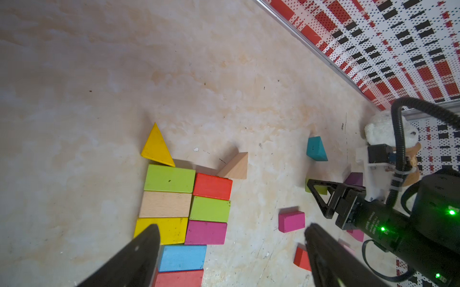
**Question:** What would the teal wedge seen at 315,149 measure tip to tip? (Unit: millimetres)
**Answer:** 55 millimetres.

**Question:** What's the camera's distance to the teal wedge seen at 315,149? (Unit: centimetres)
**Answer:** 36.2 centimetres.

